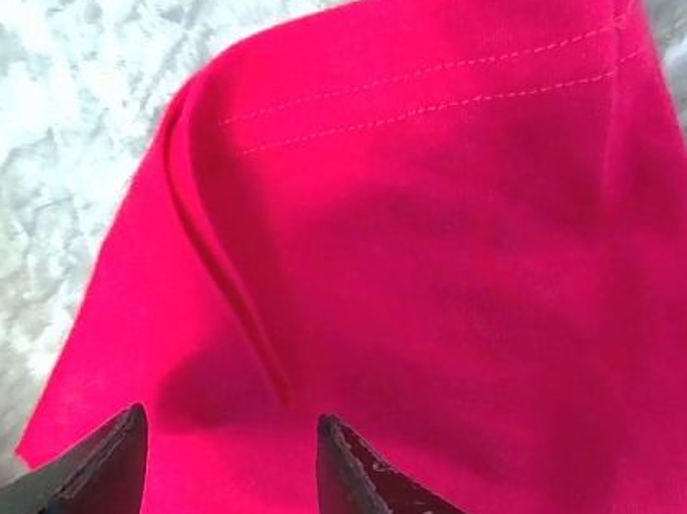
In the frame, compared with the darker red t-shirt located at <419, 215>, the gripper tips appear lower.
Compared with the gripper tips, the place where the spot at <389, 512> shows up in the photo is lower.
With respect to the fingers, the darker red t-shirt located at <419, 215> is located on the right.
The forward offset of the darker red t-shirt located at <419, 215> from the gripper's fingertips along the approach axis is 25 mm.
